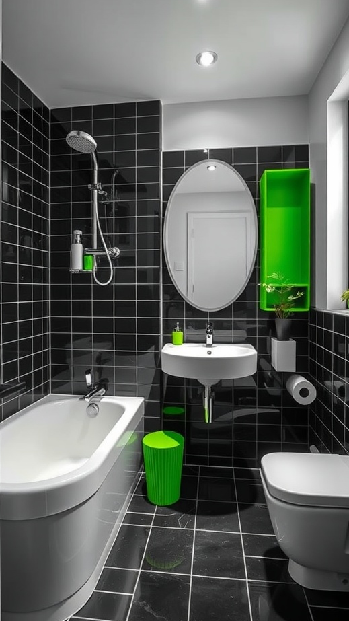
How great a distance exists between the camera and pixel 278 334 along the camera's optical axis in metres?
2.31

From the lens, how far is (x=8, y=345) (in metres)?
2.10

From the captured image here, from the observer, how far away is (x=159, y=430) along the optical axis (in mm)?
2448

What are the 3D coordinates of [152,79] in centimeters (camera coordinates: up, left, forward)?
(133, 13, 227)

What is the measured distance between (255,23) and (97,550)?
239cm

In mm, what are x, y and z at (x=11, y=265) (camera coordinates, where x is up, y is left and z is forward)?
(246, 892, 2134)

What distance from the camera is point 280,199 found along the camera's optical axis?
243cm

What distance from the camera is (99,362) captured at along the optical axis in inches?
101

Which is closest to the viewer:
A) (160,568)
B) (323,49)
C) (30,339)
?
(160,568)

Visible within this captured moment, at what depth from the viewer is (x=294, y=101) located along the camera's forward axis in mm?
2453

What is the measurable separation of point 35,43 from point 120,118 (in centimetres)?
66

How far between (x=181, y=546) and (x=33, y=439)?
100 centimetres

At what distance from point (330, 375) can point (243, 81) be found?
174 centimetres

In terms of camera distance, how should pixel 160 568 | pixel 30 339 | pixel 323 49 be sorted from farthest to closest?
pixel 30 339 > pixel 323 49 > pixel 160 568

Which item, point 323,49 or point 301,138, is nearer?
point 323,49

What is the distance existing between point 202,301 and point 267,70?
1.36 meters

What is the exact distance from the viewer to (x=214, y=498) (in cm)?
219

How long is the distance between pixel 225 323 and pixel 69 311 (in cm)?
105

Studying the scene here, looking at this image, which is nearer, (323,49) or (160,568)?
(160,568)

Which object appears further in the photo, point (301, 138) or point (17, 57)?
point (301, 138)

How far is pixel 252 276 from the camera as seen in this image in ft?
8.21

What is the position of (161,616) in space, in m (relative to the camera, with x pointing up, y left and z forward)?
(-1.12, 0.05, 1.38)

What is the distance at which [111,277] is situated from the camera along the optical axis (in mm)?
2467
